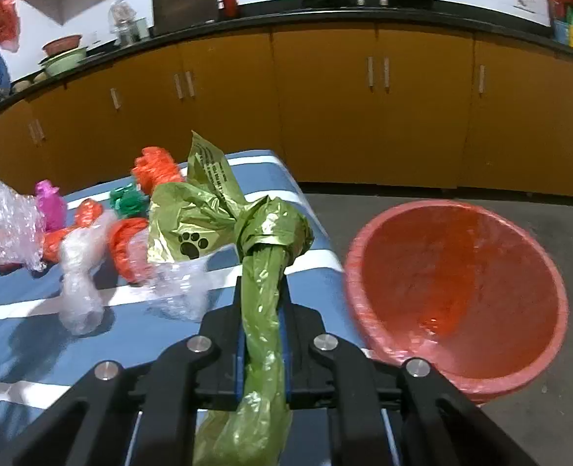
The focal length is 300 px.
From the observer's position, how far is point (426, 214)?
38.3cm

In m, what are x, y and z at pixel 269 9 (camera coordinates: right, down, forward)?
(-0.062, -1.151, 1.242)

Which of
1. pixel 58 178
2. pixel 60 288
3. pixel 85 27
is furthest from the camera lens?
pixel 85 27

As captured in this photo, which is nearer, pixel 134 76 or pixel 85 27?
pixel 134 76

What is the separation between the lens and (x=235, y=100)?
3.555 feet

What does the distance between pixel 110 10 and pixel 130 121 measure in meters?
0.744

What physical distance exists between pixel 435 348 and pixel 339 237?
66.6 cm

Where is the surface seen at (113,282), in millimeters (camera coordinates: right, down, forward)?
(-204, 62, 314)

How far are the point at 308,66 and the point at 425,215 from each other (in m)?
0.810

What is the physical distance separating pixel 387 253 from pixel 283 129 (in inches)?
34.49

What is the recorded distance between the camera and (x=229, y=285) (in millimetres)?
303

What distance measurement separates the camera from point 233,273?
0.316m

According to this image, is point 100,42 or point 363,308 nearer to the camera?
point 363,308

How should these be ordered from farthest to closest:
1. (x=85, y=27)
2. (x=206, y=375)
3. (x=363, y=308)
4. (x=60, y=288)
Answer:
(x=85, y=27)
(x=60, y=288)
(x=363, y=308)
(x=206, y=375)

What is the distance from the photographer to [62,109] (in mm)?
1146

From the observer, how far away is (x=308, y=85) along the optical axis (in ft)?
3.286

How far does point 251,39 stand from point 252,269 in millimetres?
1080

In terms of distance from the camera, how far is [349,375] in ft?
0.227

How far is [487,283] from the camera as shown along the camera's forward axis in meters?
0.374

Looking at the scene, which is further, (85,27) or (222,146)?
(85,27)

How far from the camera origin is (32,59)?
1.209 m

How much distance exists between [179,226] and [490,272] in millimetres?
423

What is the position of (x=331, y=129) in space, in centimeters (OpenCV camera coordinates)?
(17.6, -39.2, 109.9)
